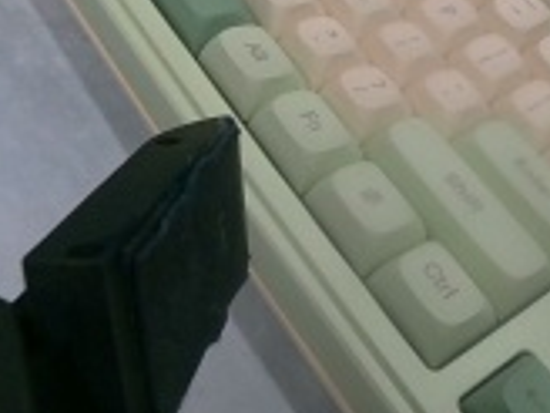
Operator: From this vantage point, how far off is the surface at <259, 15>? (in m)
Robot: 0.19 meters
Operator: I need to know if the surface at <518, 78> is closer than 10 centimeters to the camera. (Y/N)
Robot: N
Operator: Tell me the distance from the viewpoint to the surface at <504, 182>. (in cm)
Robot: 16 centimeters
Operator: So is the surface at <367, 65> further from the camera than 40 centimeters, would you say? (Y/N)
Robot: N
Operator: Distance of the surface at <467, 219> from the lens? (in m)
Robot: 0.15 meters
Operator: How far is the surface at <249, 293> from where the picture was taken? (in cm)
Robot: 17 centimeters
